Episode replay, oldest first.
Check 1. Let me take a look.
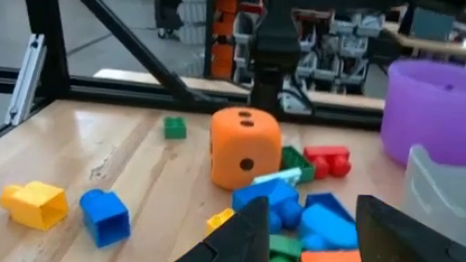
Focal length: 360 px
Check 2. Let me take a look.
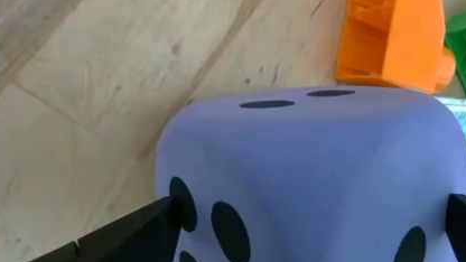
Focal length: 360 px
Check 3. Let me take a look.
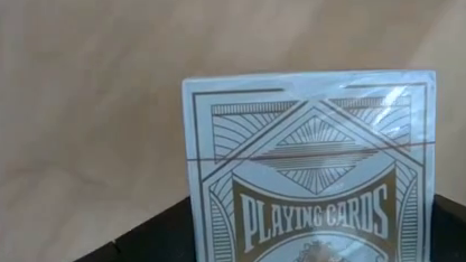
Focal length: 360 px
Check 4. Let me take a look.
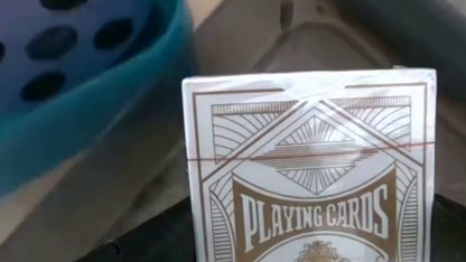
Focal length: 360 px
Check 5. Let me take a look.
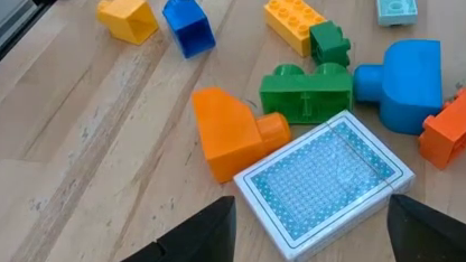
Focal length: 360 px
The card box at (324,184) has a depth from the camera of 213 millimeters.
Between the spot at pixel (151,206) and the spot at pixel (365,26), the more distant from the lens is the spot at pixel (365,26).
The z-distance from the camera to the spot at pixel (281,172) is 225 millimeters.
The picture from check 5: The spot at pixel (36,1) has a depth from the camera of 480 millimeters.
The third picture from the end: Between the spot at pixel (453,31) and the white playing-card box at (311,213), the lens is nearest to the white playing-card box at (311,213).
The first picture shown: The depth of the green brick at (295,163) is 468 millimeters.
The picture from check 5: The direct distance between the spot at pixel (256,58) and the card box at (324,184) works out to 149 millimeters.
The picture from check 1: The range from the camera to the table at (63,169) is 468 millimeters.
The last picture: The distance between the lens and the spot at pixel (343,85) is 239 millimeters.
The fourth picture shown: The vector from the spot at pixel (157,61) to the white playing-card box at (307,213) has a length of 59 millimeters.
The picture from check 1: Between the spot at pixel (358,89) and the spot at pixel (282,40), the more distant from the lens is the spot at pixel (358,89).
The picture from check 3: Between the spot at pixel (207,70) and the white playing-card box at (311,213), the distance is 67 millimeters.
